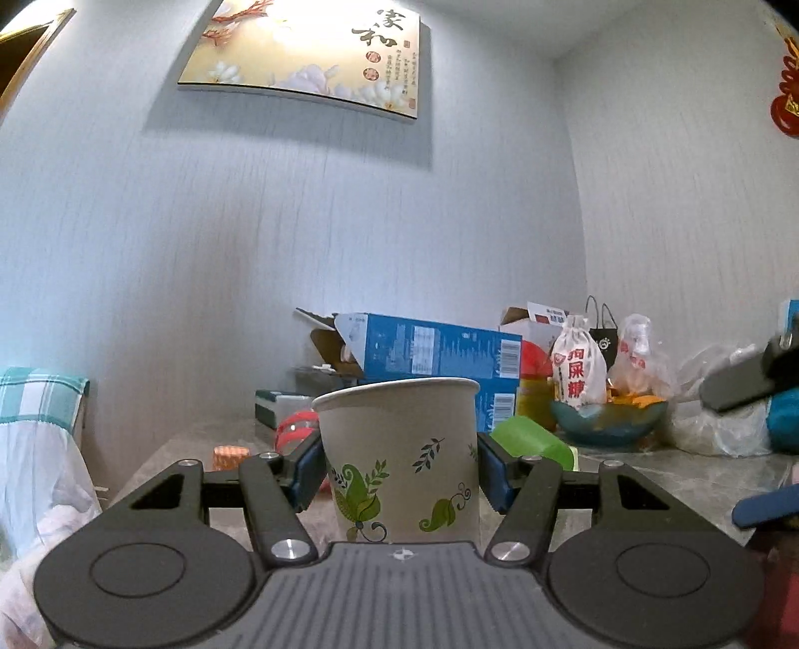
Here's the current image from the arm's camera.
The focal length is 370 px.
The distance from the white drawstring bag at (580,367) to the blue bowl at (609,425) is 5in.
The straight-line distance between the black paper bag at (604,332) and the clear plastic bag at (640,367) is 18in.
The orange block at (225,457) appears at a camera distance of 13in.
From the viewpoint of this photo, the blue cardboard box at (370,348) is 23in away.
